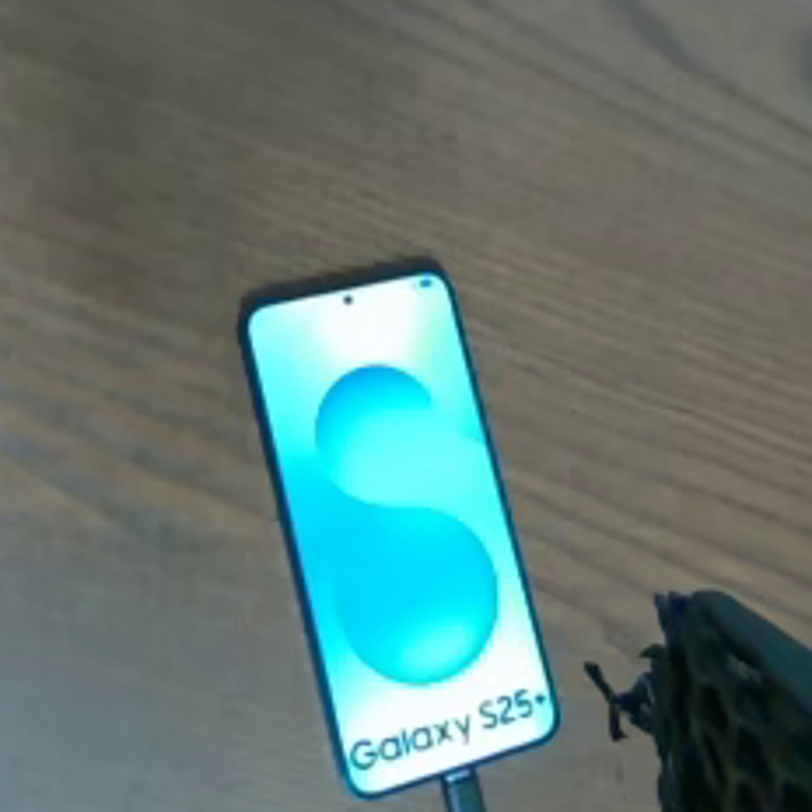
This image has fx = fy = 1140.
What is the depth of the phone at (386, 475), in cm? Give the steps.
True span ≈ 16.0 cm
Endpoints: (338, 274), (456, 768)
Apparent span = sqrt((456 - 338)^2 + (768 - 274)^2) = 508 px
Distance = focal length * true span / apparent span = 1140 * 16.0 / 508 = 35.9 cm
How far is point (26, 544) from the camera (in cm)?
34.6
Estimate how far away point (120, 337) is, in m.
0.37
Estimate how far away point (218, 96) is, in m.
0.39
